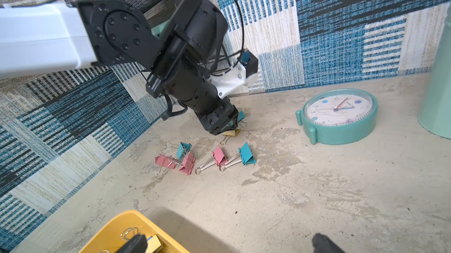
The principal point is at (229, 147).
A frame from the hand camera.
> What would the camera-frame (x right, y down, z forward) coordinates of the round teal clock be, in metres, if you shifted the origin to the gripper's fingertips?
(0.200, -0.100, 0.230)
